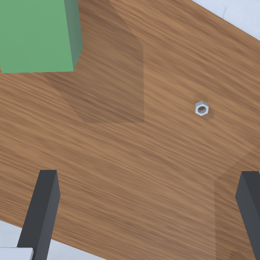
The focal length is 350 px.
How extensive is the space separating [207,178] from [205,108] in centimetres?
7.5

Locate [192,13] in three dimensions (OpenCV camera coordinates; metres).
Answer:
(0.042, -0.079, 0.241)

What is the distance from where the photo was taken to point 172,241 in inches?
14.77

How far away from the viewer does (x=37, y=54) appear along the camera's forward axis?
0.217 m

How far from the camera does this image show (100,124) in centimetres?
29.4

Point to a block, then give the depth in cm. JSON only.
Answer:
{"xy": [35, 35], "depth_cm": 21.0}

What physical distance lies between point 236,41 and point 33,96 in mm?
159

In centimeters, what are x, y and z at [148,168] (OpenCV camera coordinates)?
(1.6, 3.5, 32.0)

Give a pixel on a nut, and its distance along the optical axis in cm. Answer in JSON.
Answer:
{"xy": [201, 111], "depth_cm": 28.1}

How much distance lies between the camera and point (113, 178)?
1.075 feet

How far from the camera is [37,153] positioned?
314 millimetres

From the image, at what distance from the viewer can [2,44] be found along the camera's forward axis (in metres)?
0.214

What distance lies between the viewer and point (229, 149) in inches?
11.98

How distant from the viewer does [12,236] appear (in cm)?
38.2
